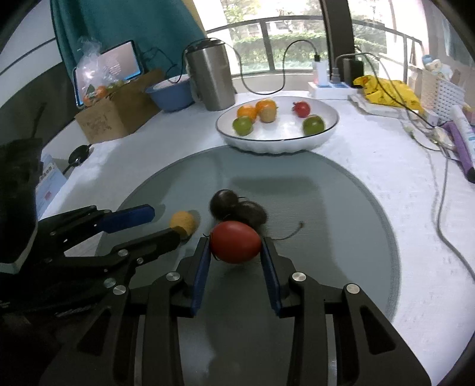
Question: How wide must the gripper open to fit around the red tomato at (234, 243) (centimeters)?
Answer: 3.3 centimeters.

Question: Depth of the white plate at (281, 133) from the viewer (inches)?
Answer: 9.7 inches.

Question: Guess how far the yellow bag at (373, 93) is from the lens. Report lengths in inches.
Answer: 8.9 inches.

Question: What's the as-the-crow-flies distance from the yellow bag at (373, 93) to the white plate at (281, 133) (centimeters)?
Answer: 21.6 centimeters.

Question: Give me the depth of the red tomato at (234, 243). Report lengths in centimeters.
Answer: 10.9 centimeters.

